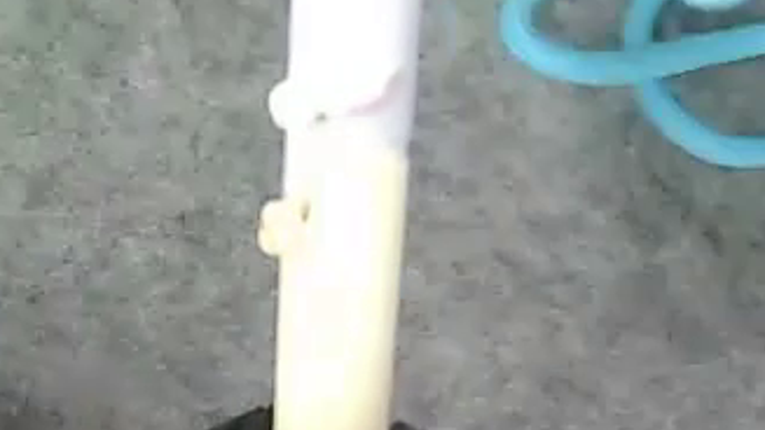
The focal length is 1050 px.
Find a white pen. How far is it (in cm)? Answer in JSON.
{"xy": [354, 73], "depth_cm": 10.8}
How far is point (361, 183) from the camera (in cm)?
11.2
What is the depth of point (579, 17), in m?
0.20
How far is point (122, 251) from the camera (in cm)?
21.4
